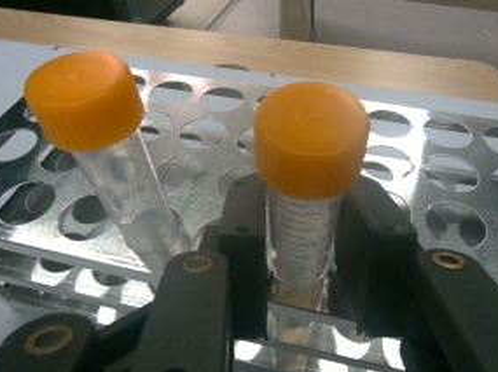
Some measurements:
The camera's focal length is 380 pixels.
the orange cap at (x=83, y=98) physical width: 2 cm
the orange cap at (x=83, y=98) depth (from camera): 7 cm
